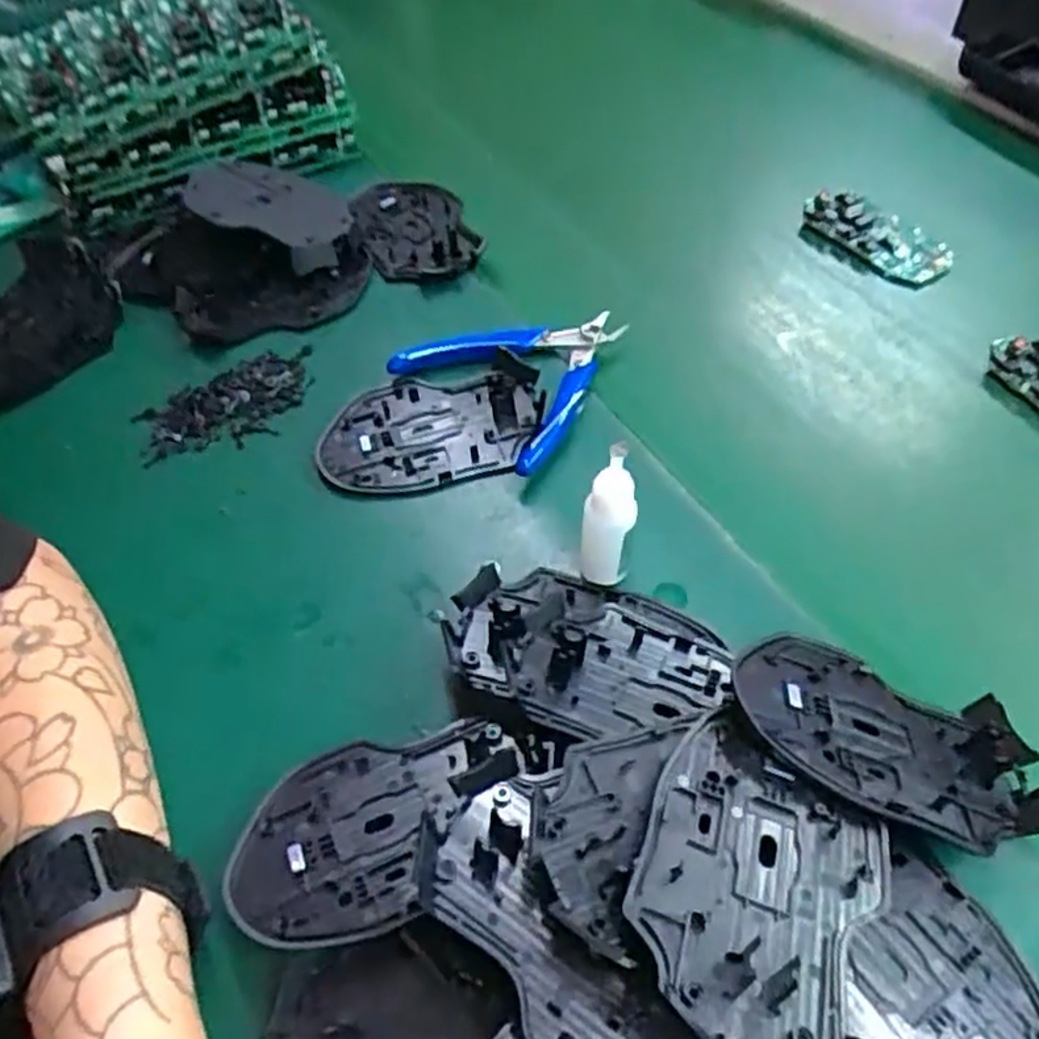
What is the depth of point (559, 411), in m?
0.442
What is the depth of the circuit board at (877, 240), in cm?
52.5
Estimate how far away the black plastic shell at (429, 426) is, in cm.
43.3
